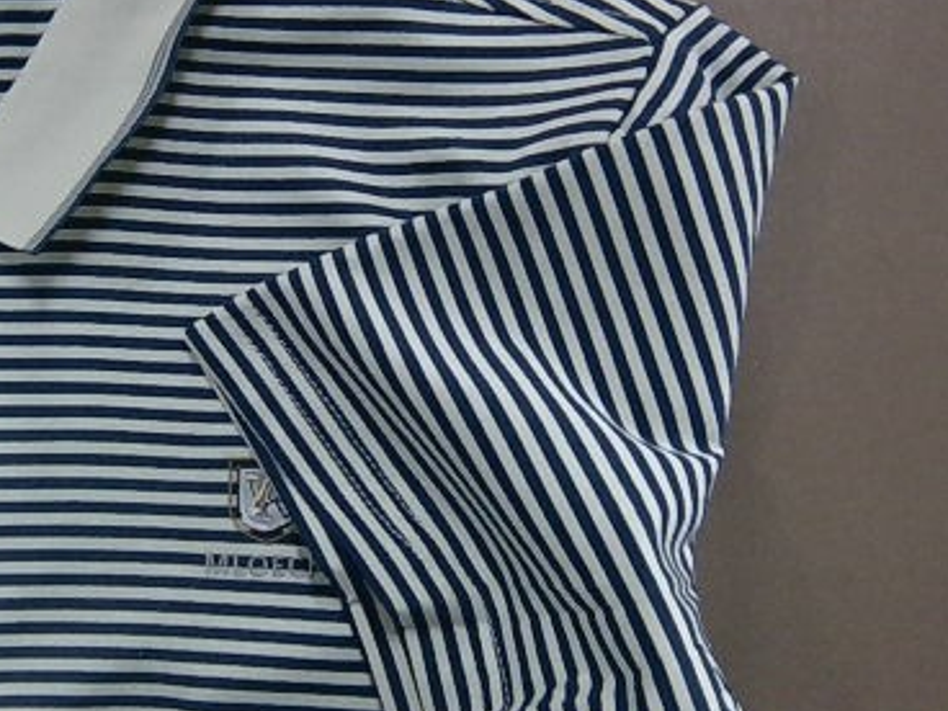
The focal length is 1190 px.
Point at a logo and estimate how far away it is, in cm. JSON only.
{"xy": [258, 508], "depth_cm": 30.7}
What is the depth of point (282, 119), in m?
0.315
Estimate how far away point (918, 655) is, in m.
0.282
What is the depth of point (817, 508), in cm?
28.9
